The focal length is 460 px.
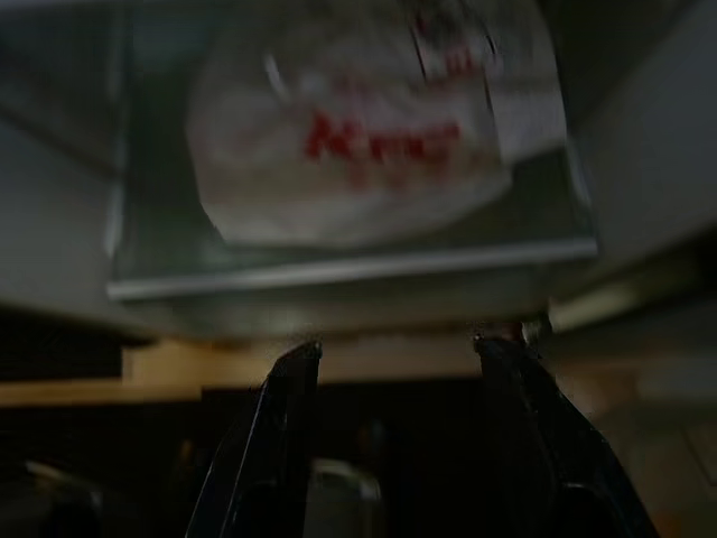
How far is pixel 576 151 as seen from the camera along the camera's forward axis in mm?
334

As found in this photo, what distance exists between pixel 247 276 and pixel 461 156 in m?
0.180

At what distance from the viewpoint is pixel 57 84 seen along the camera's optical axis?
0.309m

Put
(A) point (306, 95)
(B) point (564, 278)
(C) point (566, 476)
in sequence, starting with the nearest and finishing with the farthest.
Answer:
(C) point (566, 476) → (A) point (306, 95) → (B) point (564, 278)

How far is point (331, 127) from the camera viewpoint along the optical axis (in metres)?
0.264

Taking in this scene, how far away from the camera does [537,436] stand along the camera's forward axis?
7.4 centimetres

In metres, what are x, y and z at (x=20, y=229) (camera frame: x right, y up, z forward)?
(-0.207, 0.023, 0.274)

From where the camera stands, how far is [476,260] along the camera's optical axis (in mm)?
335

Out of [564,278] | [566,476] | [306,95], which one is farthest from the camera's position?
[564,278]

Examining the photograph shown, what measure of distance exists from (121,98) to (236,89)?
0.175 metres

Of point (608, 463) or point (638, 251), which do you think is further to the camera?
point (638, 251)

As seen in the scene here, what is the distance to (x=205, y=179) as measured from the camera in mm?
304

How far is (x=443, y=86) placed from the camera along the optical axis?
0.263 meters

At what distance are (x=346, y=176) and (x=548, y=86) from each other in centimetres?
13.4

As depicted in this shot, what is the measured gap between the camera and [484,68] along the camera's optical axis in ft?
0.865

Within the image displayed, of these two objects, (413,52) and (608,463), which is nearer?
(608,463)

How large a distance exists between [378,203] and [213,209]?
0.386 feet

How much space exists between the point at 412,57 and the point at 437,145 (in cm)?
5.2

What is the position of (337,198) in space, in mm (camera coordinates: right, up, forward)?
(-15, 46, 311)

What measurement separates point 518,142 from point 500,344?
219mm

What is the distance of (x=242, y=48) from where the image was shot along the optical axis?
0.261 m

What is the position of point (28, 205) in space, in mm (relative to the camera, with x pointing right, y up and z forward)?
(-207, 38, 281)
